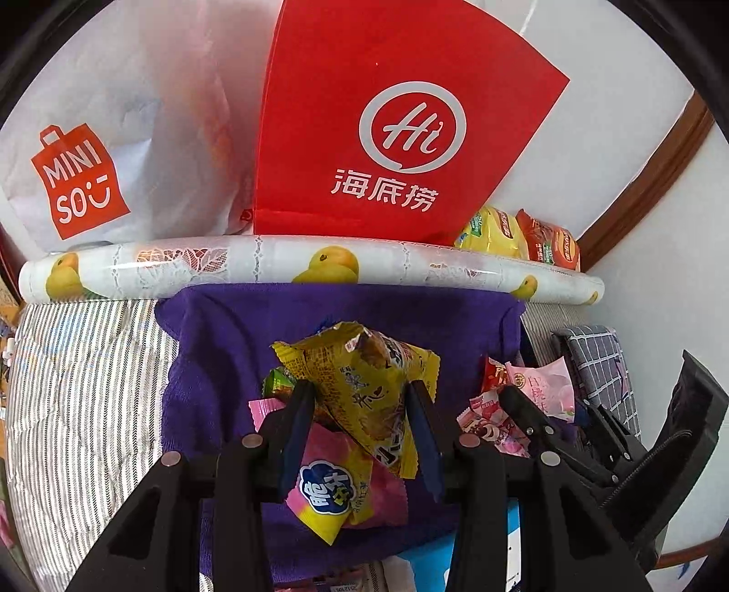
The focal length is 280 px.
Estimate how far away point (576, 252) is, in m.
0.423
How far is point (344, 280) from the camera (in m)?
0.225
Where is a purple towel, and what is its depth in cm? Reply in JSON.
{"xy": [226, 329], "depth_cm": 19.3}
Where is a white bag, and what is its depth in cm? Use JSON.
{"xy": [176, 175], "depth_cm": 15.3}
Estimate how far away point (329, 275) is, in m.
0.217
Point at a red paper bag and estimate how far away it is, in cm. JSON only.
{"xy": [401, 109], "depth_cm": 15.7}
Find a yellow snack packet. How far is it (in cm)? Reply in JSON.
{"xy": [360, 370], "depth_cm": 10.5}
